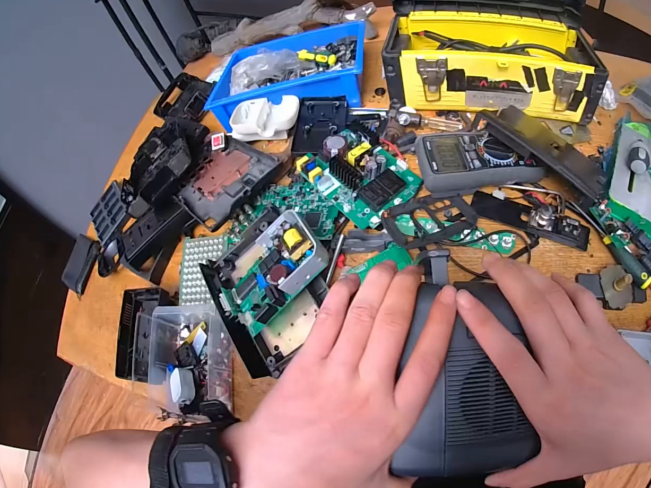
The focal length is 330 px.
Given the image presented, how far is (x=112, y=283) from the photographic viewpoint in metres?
0.56

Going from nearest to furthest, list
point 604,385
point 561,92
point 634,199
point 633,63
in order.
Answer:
point 604,385 < point 634,199 < point 561,92 < point 633,63

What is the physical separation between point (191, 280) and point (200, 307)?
0.162 ft

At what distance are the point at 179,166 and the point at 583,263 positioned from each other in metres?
0.59

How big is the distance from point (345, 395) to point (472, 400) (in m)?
0.08

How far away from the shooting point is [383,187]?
42.2 cm

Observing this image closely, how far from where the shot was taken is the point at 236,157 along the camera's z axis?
1.769ft

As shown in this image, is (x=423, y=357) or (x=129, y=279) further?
(x=129, y=279)

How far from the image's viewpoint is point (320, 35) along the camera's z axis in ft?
1.98

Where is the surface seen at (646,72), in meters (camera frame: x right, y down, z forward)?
(0.715, -0.420, 0.392)

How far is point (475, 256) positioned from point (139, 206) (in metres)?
0.50

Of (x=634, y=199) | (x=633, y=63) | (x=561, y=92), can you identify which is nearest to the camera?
(x=634, y=199)

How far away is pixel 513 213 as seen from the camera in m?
0.38

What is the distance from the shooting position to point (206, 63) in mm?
1131

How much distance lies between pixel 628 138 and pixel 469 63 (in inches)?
11.66

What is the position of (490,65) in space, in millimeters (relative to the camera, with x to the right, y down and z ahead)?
(227, -264, 377)

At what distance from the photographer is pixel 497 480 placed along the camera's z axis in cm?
15.9

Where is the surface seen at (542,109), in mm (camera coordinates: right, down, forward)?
(339, -223, 409)

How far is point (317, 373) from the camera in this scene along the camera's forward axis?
6.54 inches

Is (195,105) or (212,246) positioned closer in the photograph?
(212,246)

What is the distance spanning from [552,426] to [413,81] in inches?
18.80

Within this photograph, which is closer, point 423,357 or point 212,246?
point 423,357

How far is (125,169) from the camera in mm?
714
